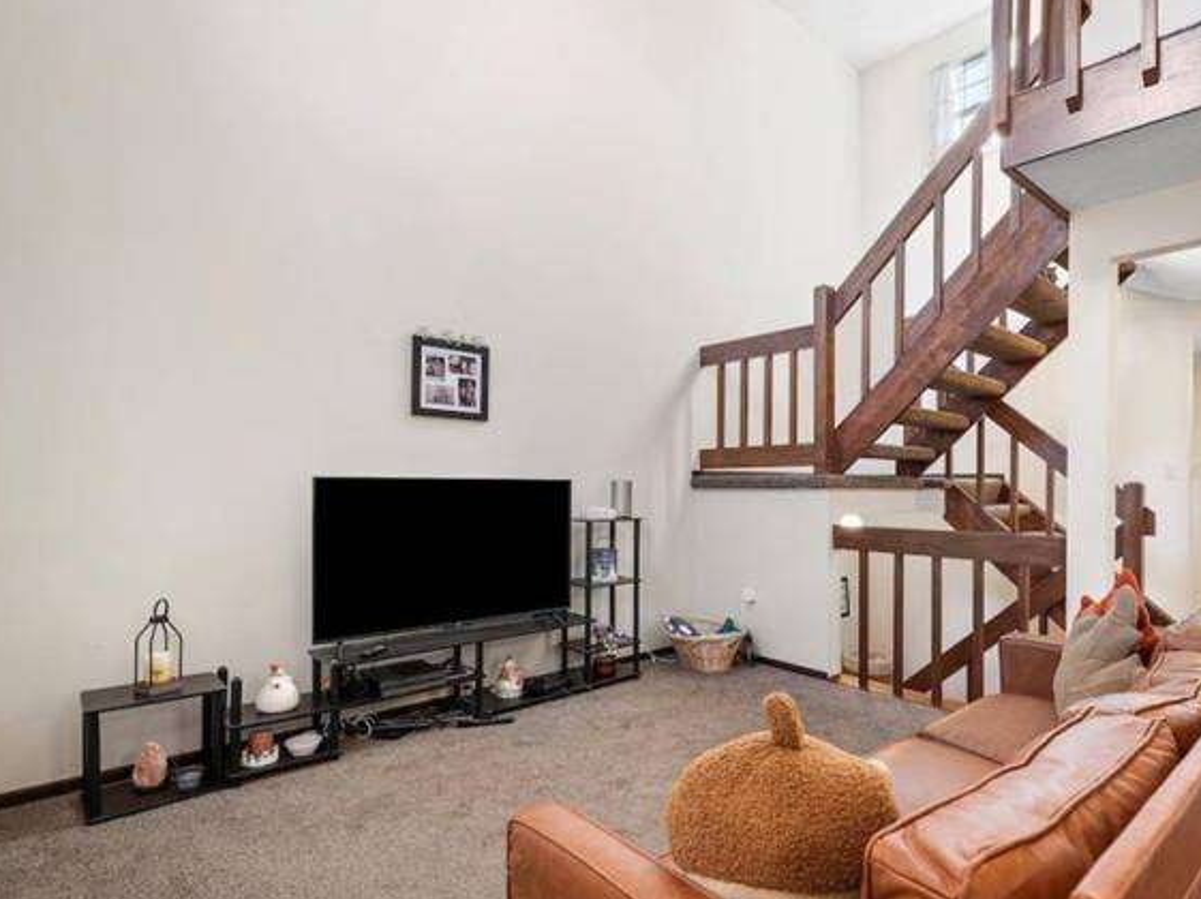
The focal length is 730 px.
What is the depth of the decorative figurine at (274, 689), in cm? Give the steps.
Opposite edges: (276, 663), (276, 714)
True size ≈ 19.1 cm
Size in pixels = 714 - 663 = 51 px
Depth = focal length * true size / size in pixels = 730 * 19.1 / 51 = 273.4 cm
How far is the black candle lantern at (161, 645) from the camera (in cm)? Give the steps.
Opposite edges: (159, 596), (159, 692)
True size ≈ 35.6 cm
Size in pixels = 692 - 596 = 96 px
Depth = focal length * true size / size in pixels = 730 * 35.6 / 96 = 270.7 cm
